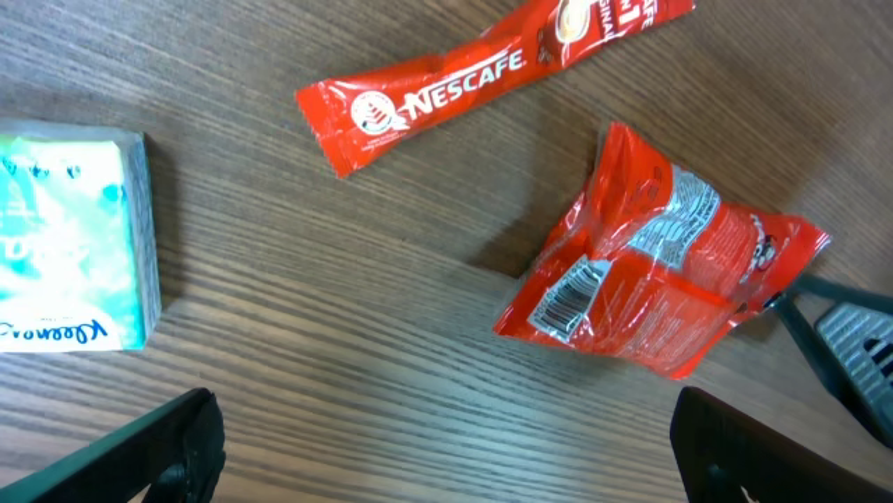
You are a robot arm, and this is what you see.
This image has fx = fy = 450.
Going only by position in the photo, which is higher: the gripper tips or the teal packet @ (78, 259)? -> The teal packet @ (78, 259).
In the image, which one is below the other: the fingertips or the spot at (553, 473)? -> The spot at (553, 473).
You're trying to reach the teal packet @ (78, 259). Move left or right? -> Left.
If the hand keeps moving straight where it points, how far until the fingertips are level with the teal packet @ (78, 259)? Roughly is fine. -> 53 millimetres.
